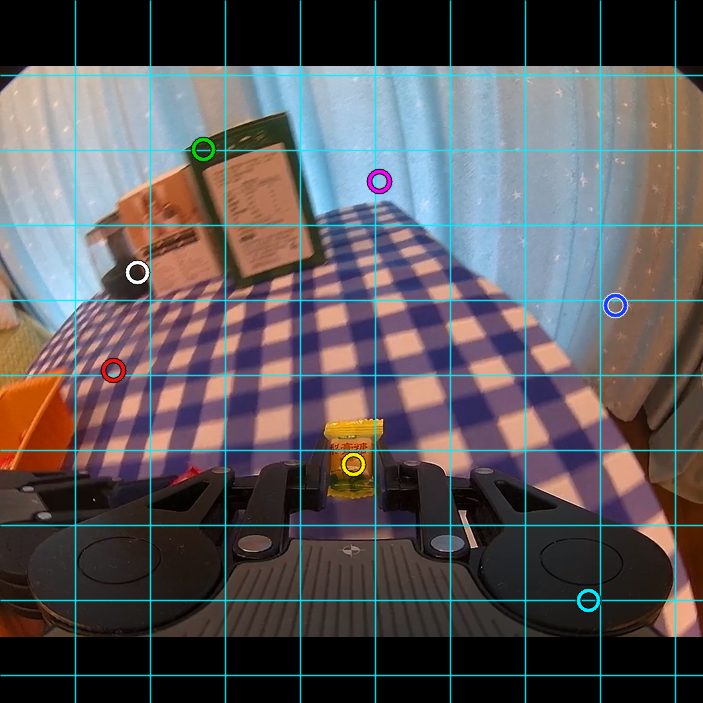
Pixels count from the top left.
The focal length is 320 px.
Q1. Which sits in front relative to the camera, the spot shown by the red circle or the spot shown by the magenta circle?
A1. It looks like the spot shown by the red circle is nearer.

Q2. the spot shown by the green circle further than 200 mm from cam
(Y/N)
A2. Y

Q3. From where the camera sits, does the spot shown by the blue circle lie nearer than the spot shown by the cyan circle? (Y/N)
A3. N

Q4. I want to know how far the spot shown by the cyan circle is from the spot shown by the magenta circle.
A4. Roughly 686 mm.

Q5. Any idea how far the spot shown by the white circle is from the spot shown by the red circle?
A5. Approximately 237 mm.

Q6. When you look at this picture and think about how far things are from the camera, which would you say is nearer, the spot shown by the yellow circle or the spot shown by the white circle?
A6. I'd say the spot shown by the yellow circle.

